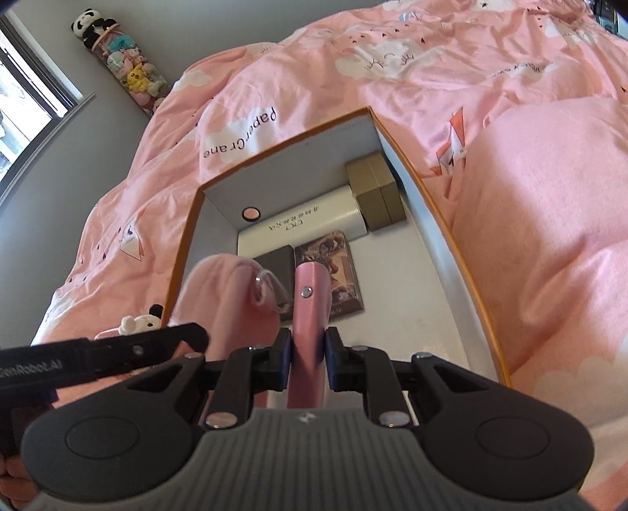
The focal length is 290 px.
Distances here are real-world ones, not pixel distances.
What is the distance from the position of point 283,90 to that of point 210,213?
0.283 metres

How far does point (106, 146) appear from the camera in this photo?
4.578 feet

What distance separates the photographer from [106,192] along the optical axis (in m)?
1.387

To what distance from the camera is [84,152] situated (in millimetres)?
1238

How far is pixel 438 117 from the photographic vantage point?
0.327 m

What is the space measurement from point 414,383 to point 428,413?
0.016 m

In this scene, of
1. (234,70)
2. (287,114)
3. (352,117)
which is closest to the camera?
(352,117)

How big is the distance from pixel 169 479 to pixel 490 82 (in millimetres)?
506

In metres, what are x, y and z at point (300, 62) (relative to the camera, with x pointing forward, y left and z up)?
(0.490, 0.019, 0.405)

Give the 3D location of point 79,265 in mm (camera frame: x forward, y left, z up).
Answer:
(542, 549, -2)

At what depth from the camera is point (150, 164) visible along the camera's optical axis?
637 mm

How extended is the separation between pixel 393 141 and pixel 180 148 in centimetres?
52.2

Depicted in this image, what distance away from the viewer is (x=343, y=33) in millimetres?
652

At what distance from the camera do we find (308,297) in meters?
0.139

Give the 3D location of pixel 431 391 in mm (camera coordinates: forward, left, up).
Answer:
(68, -32, -34)

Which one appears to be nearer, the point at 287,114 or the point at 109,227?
the point at 287,114

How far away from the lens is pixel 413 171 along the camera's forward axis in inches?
7.39

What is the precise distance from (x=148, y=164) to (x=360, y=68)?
554mm

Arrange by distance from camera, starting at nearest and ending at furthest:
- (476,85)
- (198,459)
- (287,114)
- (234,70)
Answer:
(198,459)
(476,85)
(287,114)
(234,70)

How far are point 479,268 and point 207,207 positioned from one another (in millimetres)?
285

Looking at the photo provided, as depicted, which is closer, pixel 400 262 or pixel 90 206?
pixel 400 262

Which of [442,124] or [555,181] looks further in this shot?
[442,124]

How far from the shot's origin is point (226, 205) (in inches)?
13.46
